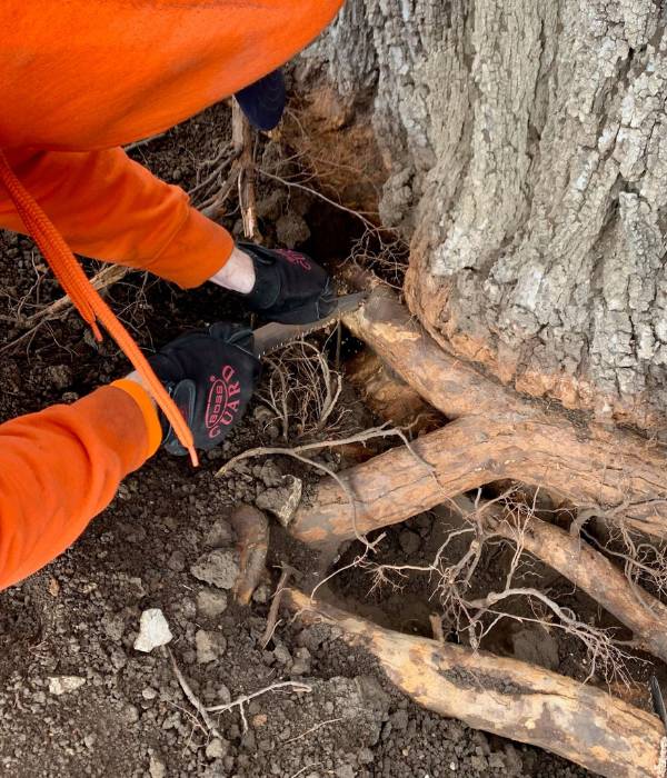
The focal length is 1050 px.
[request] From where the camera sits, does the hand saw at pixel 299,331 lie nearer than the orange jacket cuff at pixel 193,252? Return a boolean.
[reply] false
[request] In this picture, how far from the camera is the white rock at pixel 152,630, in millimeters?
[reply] 1019 mm
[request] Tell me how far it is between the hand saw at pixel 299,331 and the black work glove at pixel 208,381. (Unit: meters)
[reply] 0.157 m
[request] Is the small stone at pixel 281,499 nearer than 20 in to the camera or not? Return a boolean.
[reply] false
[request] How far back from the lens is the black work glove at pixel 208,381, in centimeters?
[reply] 104.9 cm
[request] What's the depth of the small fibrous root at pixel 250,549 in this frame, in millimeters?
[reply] 1093 mm
